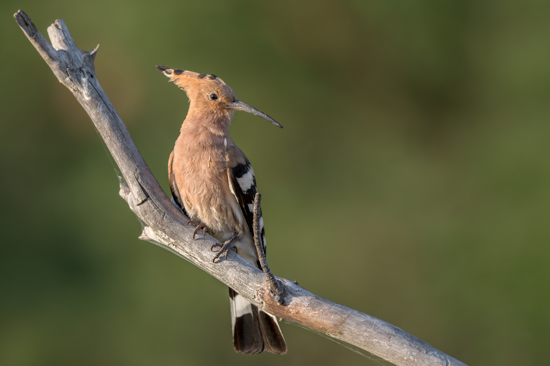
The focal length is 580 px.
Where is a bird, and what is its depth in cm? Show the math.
Location: (220, 195)
Opposite edges: (191, 72), (257, 352)
Span in pixels = √((257 - 191)² + (352 - 72)²) = 288 px
Physical span ≈ 24.5 cm
Depth = focal length × physical span / span in pixels = 580 × 24.5 / 288 = 49.3 cm
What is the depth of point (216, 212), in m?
0.487
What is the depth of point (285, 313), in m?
0.418
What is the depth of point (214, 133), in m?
0.490
